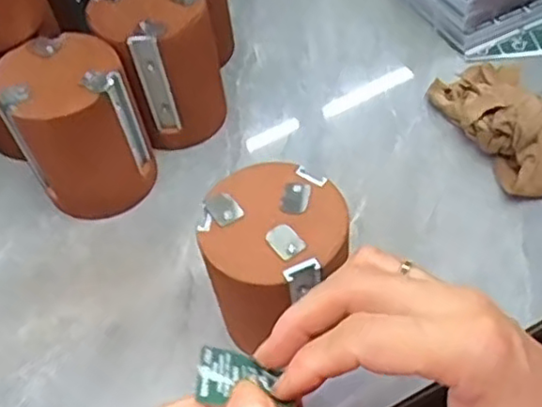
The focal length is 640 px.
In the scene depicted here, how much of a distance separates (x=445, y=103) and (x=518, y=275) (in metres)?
0.154

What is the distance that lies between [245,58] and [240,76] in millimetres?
22

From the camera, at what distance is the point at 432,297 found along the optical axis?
0.242 metres

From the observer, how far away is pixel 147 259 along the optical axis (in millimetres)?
451

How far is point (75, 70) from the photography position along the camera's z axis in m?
0.423

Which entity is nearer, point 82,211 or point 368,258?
point 368,258

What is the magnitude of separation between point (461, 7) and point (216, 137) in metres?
0.228

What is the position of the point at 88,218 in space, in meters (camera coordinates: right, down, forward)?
(-0.128, 0.011, 0.477)

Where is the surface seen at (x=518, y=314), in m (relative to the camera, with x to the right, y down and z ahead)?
(0.162, 0.072, 0.401)

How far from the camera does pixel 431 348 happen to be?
0.222 meters

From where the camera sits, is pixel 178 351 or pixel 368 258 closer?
pixel 368 258

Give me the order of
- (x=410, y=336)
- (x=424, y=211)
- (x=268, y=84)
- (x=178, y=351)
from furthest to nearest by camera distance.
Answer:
(x=268, y=84) → (x=424, y=211) → (x=178, y=351) → (x=410, y=336)

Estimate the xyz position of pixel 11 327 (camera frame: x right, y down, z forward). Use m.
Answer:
(-0.164, 0.080, 0.430)

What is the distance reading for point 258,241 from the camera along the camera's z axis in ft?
1.091

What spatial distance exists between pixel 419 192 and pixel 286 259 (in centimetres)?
18.1

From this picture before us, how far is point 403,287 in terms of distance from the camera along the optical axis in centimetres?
24.8

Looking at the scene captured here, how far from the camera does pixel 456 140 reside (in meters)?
0.492

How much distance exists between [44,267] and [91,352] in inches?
3.03

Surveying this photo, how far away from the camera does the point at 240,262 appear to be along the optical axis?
32.4cm

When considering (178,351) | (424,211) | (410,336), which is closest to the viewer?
(410,336)

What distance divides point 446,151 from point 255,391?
29.9 cm

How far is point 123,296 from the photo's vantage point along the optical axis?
43.6cm

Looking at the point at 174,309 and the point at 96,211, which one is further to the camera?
the point at 96,211
